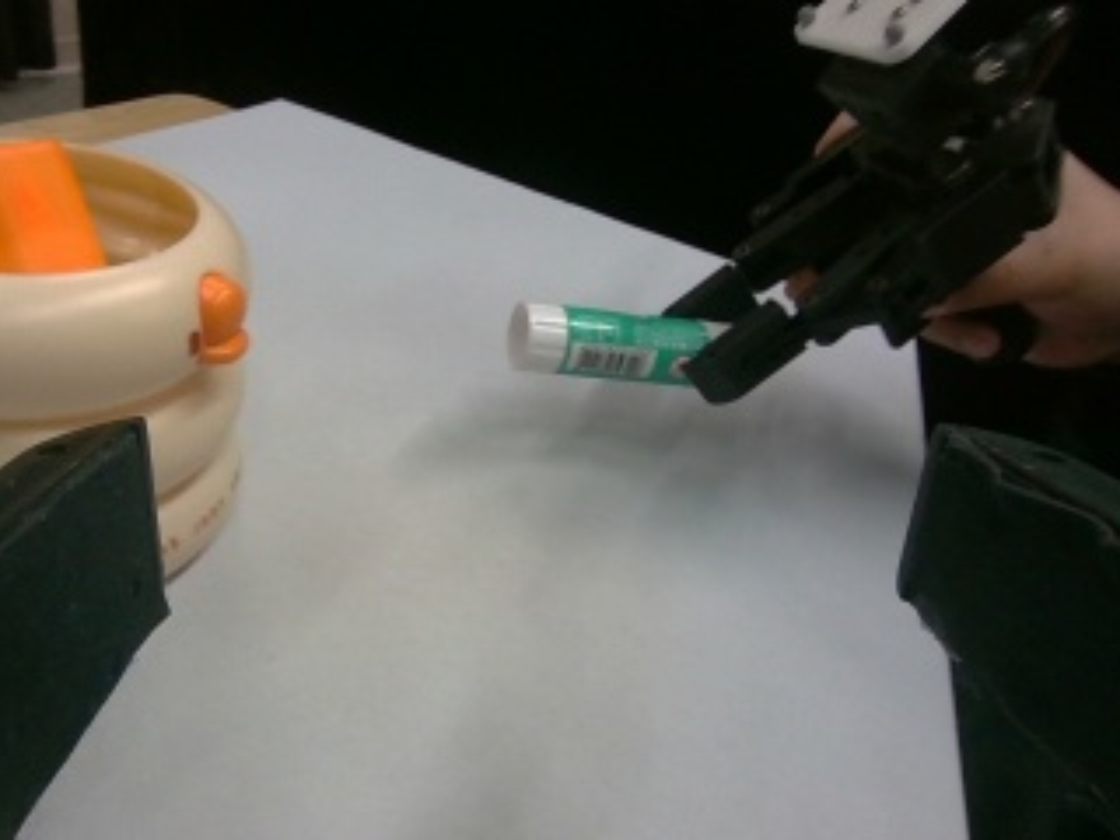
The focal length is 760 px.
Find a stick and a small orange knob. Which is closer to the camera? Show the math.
Stick: at (600, 341), depth ~ 26.7 cm
Small orange knob: at (225, 316), depth ~ 17.9 cm
Comparison: 17.9 < 26.7
Closer: small orange knob
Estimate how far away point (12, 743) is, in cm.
6.4
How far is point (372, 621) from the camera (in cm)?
22.5
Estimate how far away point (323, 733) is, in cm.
19.4
